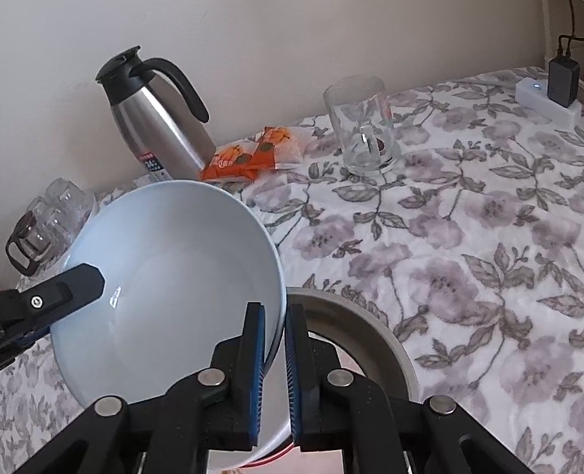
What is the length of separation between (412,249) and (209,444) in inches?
12.71

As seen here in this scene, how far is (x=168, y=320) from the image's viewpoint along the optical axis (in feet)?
0.52

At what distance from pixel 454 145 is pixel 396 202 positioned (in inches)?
5.45

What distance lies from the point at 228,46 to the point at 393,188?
1.255 feet

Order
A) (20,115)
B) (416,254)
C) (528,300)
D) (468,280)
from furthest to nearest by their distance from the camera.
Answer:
(20,115)
(416,254)
(468,280)
(528,300)

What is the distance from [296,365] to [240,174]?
45.8 centimetres

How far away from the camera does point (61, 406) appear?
0.37 meters

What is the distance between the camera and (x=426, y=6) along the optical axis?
0.45m

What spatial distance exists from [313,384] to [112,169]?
2.598 ft

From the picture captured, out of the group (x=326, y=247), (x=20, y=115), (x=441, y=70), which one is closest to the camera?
(x=326, y=247)

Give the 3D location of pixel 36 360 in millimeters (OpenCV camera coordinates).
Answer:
(-462, 236, 450)

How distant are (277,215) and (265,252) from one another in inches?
12.77

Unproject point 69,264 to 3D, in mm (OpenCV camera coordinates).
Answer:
(-115, 15, 146)

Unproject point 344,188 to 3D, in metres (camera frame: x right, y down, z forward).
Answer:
(0.069, -0.063, 0.431)

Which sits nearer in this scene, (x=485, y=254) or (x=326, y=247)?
(x=485, y=254)

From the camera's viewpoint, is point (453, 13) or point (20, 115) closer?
point (453, 13)

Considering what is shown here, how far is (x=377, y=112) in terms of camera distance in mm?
377

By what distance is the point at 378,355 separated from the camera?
0.799 ft

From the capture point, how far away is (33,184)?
73.4 cm

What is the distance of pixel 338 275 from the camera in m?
0.37

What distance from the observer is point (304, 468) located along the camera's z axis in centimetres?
21.8

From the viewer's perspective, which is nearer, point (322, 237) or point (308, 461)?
point (308, 461)

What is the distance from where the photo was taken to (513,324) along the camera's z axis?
253 mm
